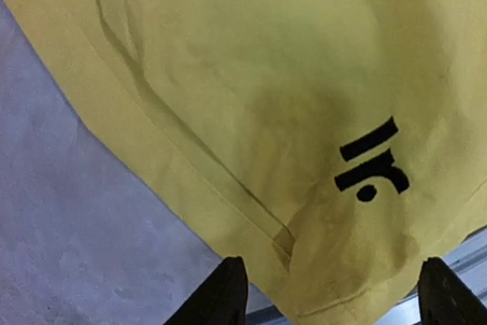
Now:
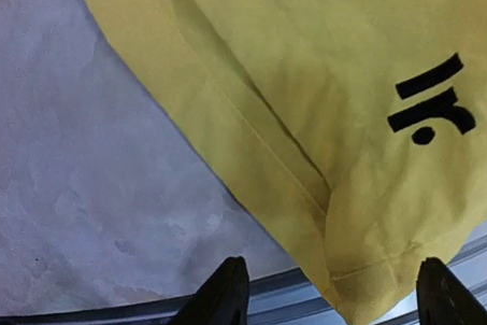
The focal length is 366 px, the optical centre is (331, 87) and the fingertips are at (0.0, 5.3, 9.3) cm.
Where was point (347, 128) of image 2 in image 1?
[301, 187]
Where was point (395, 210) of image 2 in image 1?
[346, 258]
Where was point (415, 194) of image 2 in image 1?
[362, 245]
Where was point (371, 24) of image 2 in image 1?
[313, 96]
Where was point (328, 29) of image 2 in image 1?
[274, 104]
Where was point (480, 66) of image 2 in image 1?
[412, 130]
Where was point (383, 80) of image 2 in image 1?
[328, 144]
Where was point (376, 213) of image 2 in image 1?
[331, 261]
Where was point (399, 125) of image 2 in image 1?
[345, 184]
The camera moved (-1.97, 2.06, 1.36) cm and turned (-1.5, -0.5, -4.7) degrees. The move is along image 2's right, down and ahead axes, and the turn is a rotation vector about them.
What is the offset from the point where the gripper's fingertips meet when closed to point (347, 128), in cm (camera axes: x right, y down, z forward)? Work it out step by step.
Same point in image 1: (301, 187)
Lens distortion: small
Corrected for the turn = (301, 187) rotated by (1.5, 0.5, 4.7) degrees = (297, 174)
Shift in x = 297 − 347 = -50 px
Pixels from centre = 297 − 331 = -34 px
Depth = (focal length × move right − pixels from centre × move ahead) / shift = (366 × (-1.97) − (-34) × 1.36) / (-50) = (-721.02 − (-46.24)) / (-50) = -674.78 / (-50) = 13.5 cm
Right of the camera = (x − centre x) × depth / focal length = (347 − 331) × 13.5 / 366 = 0.6 cm
Down from the camera = (y − centre y) × depth / focal length = (128 − 87) × 13.5 / 366 = 1.5 cm
Offset = (right, down, depth) − fingertips = (0.6, 1.5, 13.5) − (0.0, 5.3, 9.3) = (0.6, -3.8, 4.2) cm
Between the fingers? no
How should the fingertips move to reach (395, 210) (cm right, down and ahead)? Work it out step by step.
Same point in image 1: (346, 258)
Lens distortion: large, but it mostly cancels out here
Corrected for the turn = (346, 258) rotated by (1.5, 0.5, 4.7) degrees = (335, 247)
Shift in x = 335 − 395 = -60 px
Pixels from centre = 335 − 331 = 4 px
Depth = (focal length × move right − pixels from centre × move ahead) / shift = (366 × (-1.97) − 4 × 1.36) / (-60) = (-721.02 − 5.44) / (-60) = -726.46 / (-60) = 12.1 cm
Right of the camera ≈ 2.2 cm
Down from the camera ≈ 4.2 cm
Offset = (right, down, depth) − fingertips = (2.2, 4.2, 12.1) − (0.0, 5.3, 9.3) = (2.2, -1.1, 2.8) cm
Between the fingers? no
